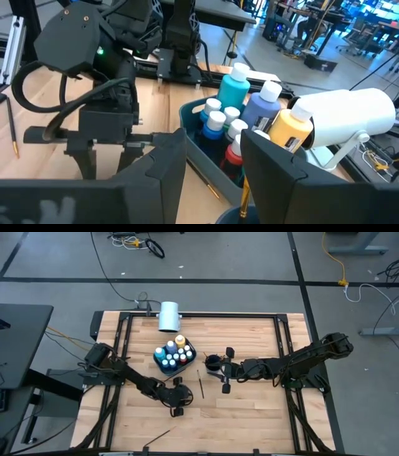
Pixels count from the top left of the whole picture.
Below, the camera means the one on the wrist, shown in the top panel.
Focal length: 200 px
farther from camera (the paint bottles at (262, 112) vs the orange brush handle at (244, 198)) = paint bottles
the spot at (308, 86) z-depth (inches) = 123
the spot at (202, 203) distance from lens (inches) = 12
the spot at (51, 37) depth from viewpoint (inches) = 8
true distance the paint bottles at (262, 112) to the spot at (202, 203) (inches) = 6
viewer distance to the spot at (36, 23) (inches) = 18
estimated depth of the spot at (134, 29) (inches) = 10
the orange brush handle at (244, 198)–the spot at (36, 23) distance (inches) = 22
